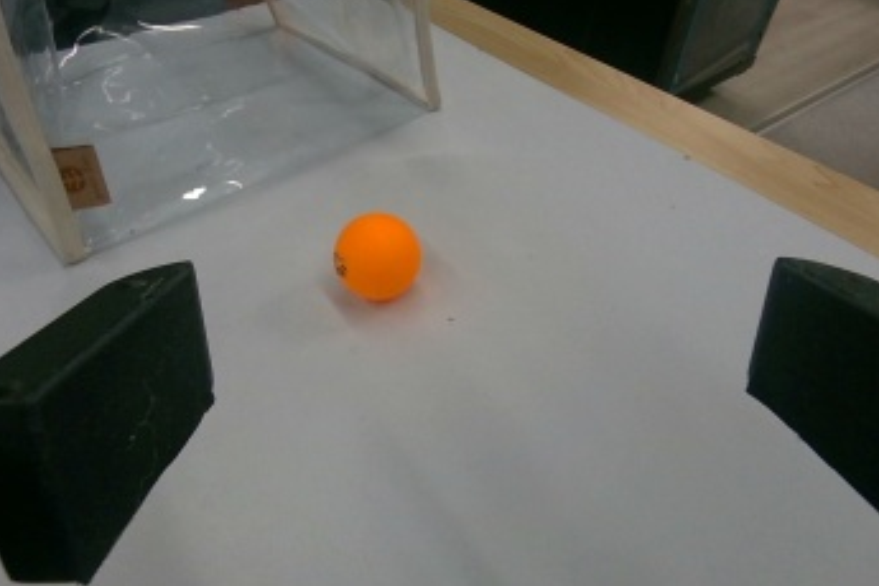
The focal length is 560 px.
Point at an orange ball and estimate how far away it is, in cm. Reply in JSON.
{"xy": [378, 256], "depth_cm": 24.3}
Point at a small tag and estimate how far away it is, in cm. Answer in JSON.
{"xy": [77, 177], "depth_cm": 26.1}
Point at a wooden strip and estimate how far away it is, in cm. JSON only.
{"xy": [719, 151], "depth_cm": 39.3}
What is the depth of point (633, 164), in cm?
34.5
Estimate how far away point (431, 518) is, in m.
0.196
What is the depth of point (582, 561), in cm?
18.6
